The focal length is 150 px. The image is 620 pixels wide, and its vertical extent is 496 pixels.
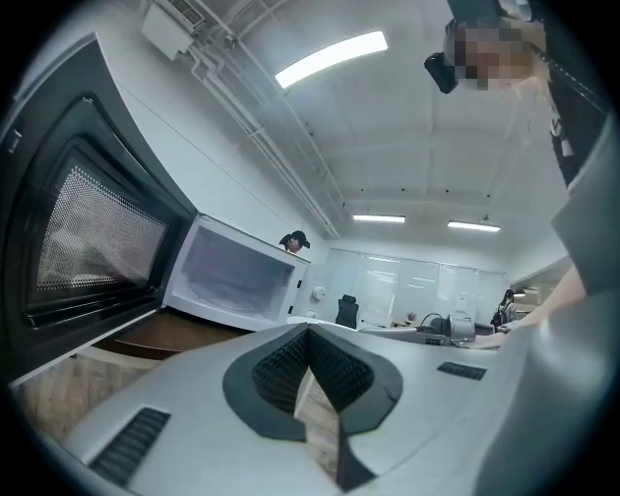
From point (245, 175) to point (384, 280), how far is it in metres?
4.073

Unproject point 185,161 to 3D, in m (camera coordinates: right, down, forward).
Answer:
(-1.746, -1.203, 1.546)

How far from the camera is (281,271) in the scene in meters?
0.504

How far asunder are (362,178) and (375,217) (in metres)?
1.035

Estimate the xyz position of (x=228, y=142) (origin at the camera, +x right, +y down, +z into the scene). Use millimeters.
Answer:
(-1344, -1745, 1966)

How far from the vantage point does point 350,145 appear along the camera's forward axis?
2632 millimetres

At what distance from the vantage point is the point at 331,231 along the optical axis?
4.574 metres

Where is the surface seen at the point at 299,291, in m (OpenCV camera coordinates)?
(-0.031, 0.130, 0.429)

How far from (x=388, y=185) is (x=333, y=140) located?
1.721m

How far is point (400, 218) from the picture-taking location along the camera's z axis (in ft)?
9.931

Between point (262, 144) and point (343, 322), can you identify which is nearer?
point (262, 144)

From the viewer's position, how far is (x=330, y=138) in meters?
2.621

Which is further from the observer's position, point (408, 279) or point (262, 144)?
point (408, 279)

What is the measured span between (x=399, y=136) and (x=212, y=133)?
321.5 cm

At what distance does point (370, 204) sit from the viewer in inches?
149.80

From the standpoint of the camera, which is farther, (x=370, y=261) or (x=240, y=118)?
(x=370, y=261)

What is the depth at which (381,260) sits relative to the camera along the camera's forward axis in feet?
13.018

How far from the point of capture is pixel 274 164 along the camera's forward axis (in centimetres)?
250.3

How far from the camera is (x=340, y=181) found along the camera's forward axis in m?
3.630

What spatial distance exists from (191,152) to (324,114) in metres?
2.326

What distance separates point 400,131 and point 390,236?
9.327 ft

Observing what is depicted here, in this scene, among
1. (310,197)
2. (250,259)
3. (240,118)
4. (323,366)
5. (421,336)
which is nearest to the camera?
(323,366)

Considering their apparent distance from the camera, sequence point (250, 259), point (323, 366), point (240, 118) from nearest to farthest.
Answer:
point (323, 366), point (250, 259), point (240, 118)
